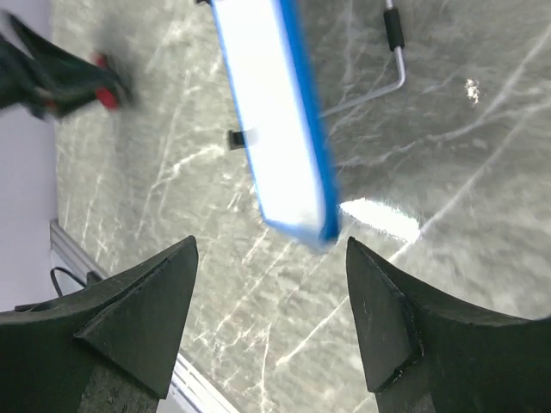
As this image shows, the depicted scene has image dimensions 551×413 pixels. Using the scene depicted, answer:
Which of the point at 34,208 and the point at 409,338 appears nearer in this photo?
the point at 409,338

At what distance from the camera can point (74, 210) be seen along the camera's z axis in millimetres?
657

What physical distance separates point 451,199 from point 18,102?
46.6cm

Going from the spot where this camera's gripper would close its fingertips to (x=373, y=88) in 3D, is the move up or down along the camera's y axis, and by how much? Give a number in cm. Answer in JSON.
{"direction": "up", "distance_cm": 10.7}

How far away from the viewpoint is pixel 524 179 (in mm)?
208

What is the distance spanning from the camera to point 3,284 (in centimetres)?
72.9

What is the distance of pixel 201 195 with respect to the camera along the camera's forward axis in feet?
1.332

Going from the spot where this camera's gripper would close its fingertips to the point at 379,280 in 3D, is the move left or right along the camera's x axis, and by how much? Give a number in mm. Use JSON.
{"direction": "right", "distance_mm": 33}

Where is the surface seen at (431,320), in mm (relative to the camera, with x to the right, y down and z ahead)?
(28, 22, 64)

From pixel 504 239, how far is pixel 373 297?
0.169 meters

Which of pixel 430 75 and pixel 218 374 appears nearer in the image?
pixel 430 75

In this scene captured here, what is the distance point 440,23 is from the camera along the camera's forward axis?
0.222m

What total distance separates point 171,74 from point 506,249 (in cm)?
38.2

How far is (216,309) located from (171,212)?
139mm

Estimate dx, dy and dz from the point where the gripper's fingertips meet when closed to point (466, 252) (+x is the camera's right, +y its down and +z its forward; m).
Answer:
(0.135, 0.015, 0.087)

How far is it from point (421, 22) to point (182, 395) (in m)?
0.564

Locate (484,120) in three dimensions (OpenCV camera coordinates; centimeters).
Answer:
(13.0, -5.5, 21.6)

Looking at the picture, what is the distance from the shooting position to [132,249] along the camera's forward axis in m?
0.539

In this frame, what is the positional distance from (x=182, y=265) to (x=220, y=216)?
0.872ft

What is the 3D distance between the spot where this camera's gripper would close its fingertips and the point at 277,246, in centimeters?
19.6

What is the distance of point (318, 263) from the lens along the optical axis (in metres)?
0.317

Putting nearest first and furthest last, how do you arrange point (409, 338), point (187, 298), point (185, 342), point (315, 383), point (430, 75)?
1. point (409, 338)
2. point (187, 298)
3. point (430, 75)
4. point (315, 383)
5. point (185, 342)

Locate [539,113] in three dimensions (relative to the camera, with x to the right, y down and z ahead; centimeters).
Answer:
(15.3, -5.5, 19.9)

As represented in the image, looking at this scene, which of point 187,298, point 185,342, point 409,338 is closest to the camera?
point 409,338

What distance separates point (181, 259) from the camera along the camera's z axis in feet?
0.413

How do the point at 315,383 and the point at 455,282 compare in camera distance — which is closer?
the point at 455,282

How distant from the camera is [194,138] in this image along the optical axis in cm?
39.6
